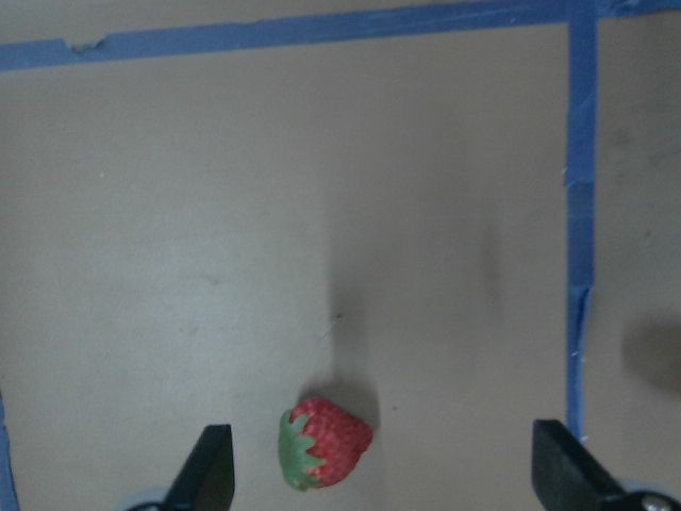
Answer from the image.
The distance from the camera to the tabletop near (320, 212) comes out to 190mm.
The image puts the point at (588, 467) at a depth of 117mm.
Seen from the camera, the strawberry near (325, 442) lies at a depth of 179mm.
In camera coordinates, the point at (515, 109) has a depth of 180mm.
